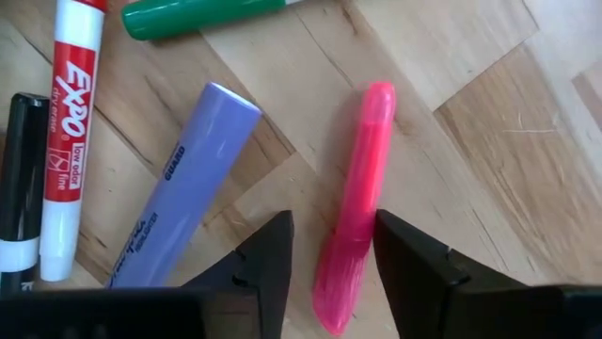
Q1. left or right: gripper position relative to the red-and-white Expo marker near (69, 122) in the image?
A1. right

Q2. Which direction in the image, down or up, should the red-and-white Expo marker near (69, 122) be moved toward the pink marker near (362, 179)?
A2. down

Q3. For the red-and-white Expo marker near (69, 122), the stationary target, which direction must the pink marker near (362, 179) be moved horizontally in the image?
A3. left

